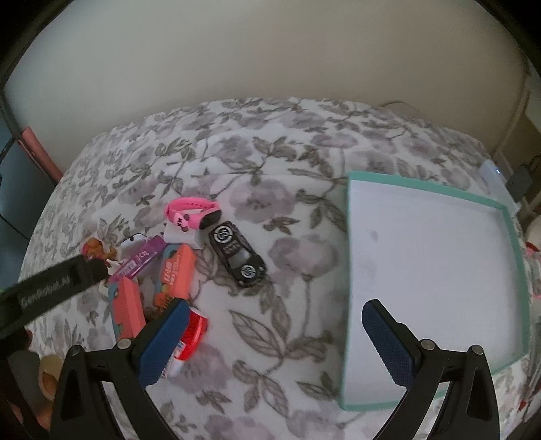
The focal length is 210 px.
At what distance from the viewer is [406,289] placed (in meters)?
0.171

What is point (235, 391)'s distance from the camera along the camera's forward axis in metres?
0.151

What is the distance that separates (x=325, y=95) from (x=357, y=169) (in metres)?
0.246

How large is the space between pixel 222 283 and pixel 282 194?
0.119 metres

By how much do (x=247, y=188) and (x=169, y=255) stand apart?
118 mm

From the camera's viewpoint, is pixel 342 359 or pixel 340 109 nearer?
pixel 342 359

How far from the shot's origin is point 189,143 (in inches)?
12.71

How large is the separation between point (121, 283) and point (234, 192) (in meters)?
0.166

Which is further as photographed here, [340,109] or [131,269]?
[340,109]

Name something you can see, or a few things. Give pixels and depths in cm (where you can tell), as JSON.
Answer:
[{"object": "toy car", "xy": [236, 258], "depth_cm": 18.8}, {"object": "soft flower-printed blanket", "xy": [271, 338], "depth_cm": 17.2}, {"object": "charger", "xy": [517, 178]}]

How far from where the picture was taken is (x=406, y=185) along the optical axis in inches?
8.02

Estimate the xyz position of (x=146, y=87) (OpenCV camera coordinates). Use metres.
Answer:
(-0.351, -0.415, 0.375)

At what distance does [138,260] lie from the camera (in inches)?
7.36

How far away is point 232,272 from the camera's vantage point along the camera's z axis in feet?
0.617

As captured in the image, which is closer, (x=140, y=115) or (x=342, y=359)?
(x=342, y=359)

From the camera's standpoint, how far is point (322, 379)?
5.87 inches

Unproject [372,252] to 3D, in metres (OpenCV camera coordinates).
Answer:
(0.099, 0.014, 0.193)

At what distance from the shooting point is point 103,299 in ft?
0.666
